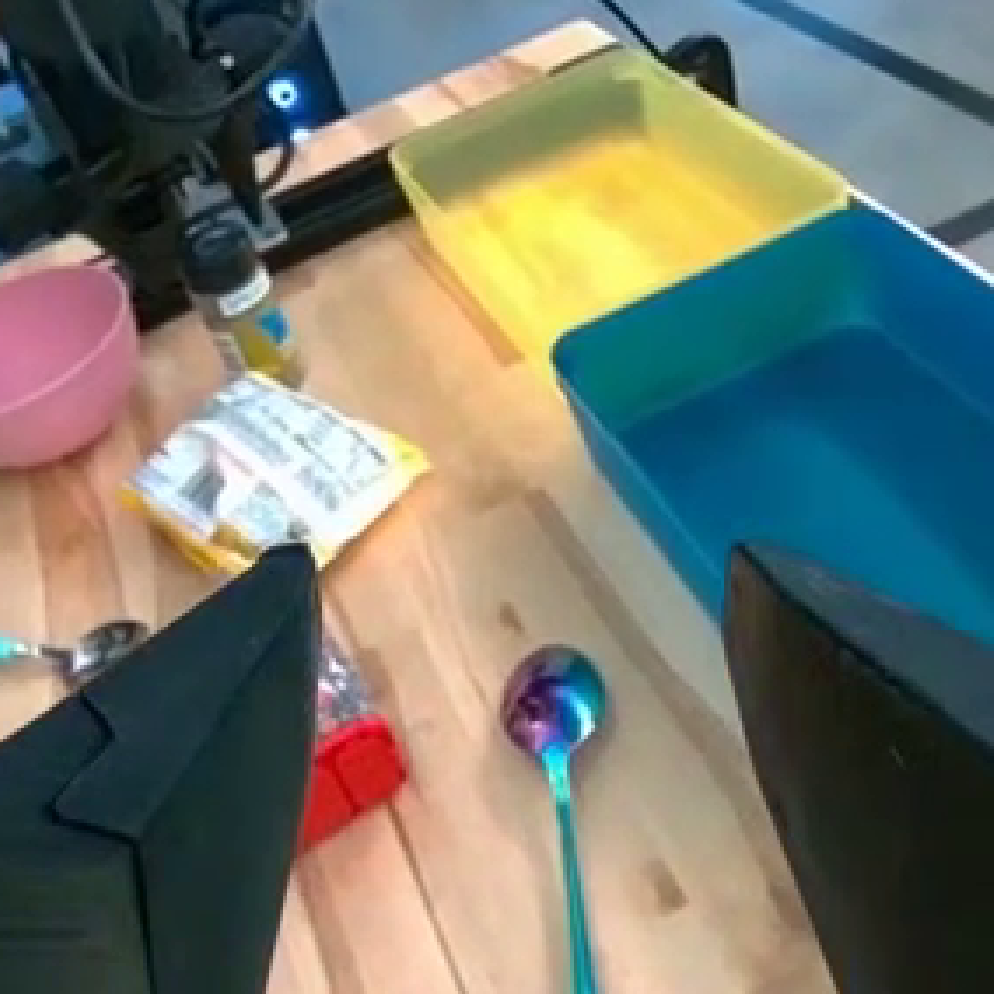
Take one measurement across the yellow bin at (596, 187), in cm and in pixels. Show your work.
True size ≈ 20.0 cm
Edge pixels: (448, 262), (741, 112)
Apparent size = √((741 - 448)² + (262 - 112)²) = 329 px
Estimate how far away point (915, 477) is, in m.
0.522
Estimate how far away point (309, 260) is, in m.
0.802
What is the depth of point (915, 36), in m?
2.466
